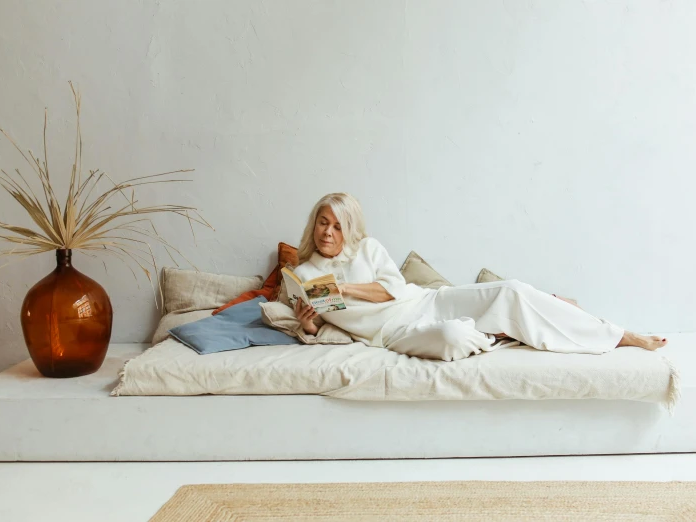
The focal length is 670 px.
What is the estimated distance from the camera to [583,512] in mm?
2174

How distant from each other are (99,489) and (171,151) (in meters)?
1.92

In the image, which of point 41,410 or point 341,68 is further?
point 341,68

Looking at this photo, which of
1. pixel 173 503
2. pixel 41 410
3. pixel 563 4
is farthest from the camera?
pixel 563 4

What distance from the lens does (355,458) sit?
2715 millimetres

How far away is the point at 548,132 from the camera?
3.72m

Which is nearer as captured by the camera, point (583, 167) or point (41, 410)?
point (41, 410)

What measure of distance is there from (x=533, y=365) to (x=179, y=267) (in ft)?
6.71

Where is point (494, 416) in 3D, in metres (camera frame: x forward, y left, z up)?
(2.72, -0.60, -0.64)

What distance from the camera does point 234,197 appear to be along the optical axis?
3.73 meters

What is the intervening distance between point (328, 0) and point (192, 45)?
78 cm

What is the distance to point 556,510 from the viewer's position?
2187 mm

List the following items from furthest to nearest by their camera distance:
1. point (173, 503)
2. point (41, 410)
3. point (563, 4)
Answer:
1. point (563, 4)
2. point (41, 410)
3. point (173, 503)

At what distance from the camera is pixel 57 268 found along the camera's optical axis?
10.0ft

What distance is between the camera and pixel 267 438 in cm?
271

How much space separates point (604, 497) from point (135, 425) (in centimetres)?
180

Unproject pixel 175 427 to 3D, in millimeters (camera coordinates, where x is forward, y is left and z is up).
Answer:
(2705, 697, -673)

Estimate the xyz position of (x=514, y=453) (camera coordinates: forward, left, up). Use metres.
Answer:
(2.72, -0.68, -0.79)

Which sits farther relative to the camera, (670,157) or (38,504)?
(670,157)

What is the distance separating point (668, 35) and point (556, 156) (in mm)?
898

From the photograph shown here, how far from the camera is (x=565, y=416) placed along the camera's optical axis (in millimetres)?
2715

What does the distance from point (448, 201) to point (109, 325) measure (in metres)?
1.90

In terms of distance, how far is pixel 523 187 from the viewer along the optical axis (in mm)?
3749
